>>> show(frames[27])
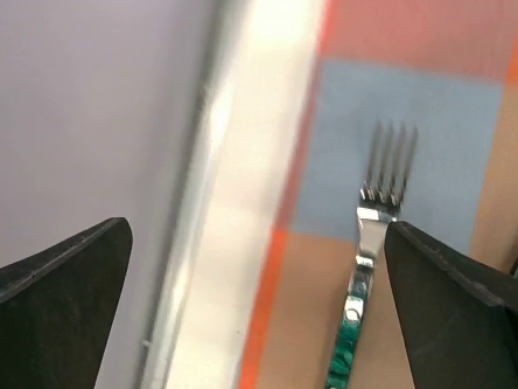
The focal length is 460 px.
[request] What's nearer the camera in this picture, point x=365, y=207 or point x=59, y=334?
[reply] point x=59, y=334
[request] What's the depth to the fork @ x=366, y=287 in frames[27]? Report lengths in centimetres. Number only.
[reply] 26.3
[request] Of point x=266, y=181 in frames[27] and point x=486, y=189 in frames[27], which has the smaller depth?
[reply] point x=486, y=189 in frames[27]
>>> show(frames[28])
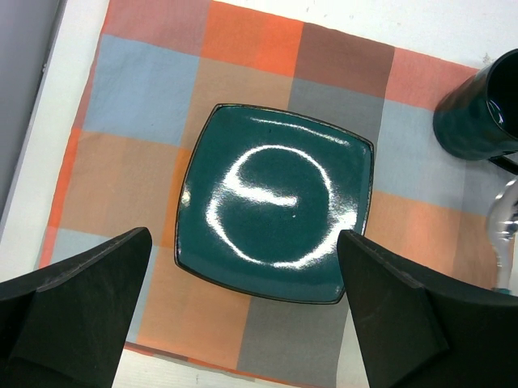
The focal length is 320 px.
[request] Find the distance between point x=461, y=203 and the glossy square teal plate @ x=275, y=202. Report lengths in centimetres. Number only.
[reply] 20.4
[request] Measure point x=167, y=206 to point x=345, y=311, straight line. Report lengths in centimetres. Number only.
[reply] 21.1
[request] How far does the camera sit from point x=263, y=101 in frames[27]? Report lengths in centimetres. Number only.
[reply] 28.9
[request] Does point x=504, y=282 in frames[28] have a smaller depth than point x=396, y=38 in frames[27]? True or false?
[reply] false
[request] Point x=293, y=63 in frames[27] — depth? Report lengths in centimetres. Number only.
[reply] 28.4
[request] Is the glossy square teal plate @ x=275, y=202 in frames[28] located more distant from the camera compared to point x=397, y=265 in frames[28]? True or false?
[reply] true
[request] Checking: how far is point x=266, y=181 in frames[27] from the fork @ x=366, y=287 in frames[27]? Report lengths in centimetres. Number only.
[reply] 8.8
